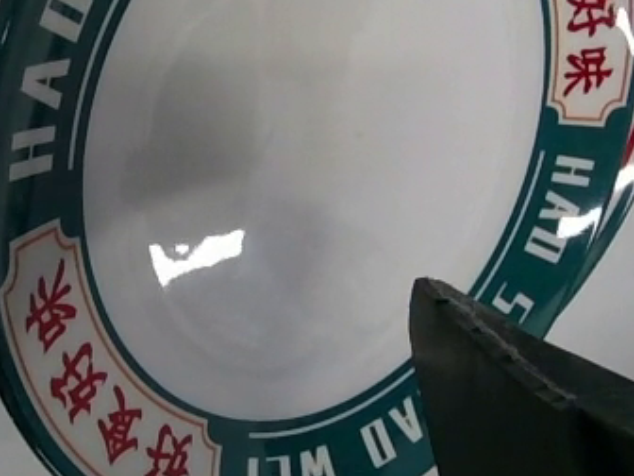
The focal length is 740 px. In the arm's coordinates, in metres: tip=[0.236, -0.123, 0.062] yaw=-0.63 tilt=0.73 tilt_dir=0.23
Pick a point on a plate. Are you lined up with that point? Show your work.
Plate: at (336, 40)
Spot straight below the gripper: (126, 225)
Gap right in the picture: about 0.063 m
Gap up in the picture: about 0.041 m
Picture right, in the arm's axes = (cos(yaw), sin(yaw)) = (cos(-0.63), sin(-0.63)) = (0.808, -0.589)
Picture up, in the arm's axes = (-sin(yaw), cos(yaw)) = (0.589, 0.808)
Move = gap right * picture right + gap up * picture up = 0.063 * (0.808, -0.589) + 0.041 * (0.589, 0.808) = (0.075, -0.004) m
Target = tip + move = (0.236, -0.123) + (0.075, -0.004) = (0.311, -0.127) m
Length of the move = sqrt(0.075^2 + (-0.004)^2) = 0.075 m
Lined up (within 0.02 m)? 0.075 >= 0.02, so no
